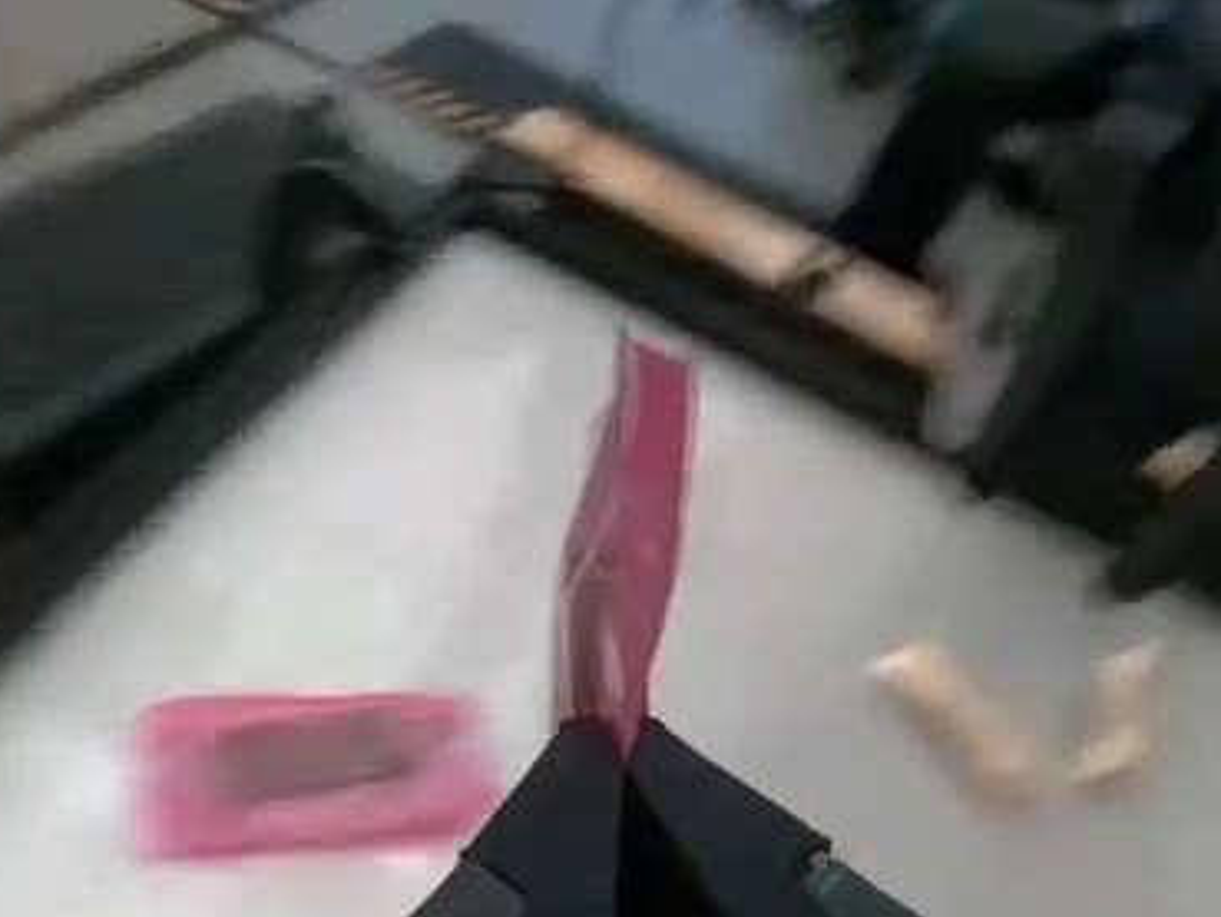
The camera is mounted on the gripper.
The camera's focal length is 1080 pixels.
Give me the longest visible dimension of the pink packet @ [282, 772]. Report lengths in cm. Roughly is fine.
Looks like 11 centimetres.
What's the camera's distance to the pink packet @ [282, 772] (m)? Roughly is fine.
Depth: 0.35 metres.
